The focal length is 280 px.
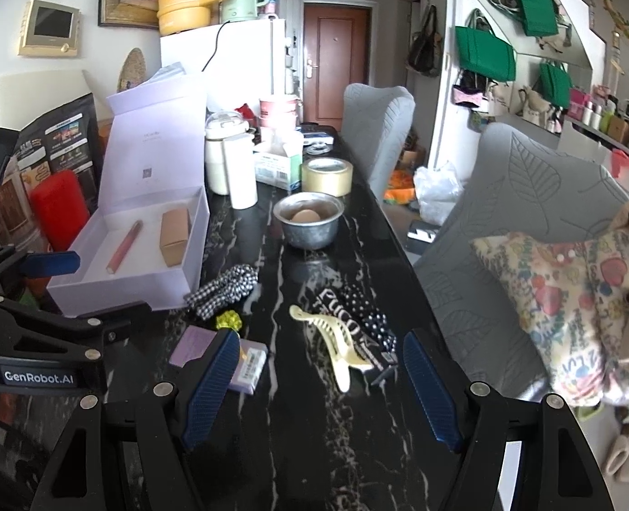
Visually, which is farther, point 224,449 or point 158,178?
point 158,178

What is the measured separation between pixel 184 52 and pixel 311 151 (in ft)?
2.31

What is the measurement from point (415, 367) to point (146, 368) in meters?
0.27

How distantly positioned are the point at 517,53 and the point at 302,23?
8.761 ft

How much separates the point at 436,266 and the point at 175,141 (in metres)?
0.56

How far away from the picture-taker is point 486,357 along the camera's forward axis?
1.141 feet

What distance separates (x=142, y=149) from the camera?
0.44 metres

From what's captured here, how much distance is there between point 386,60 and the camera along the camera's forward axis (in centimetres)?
261.5

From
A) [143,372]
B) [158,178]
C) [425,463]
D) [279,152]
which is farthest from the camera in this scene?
[279,152]

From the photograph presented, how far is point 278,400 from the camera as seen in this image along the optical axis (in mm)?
227

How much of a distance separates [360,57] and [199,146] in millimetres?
3706

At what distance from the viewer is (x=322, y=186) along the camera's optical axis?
20.46 inches

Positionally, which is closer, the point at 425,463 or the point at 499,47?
the point at 425,463

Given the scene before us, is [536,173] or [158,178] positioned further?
[158,178]

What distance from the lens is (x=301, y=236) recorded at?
14.59 inches

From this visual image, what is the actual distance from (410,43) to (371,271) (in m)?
3.12

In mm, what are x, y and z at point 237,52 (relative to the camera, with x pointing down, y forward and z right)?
(-765, 830, -297)

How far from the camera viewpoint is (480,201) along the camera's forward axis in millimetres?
441

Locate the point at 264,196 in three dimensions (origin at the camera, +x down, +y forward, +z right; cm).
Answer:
(-11.5, 53.5, -9.9)

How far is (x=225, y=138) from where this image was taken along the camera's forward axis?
0.43 meters

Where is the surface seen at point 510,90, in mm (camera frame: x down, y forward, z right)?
(-1249, 1448, 1462)

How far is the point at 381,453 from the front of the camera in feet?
0.61

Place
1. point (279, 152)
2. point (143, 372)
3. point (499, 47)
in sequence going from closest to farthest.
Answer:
point (143, 372), point (279, 152), point (499, 47)
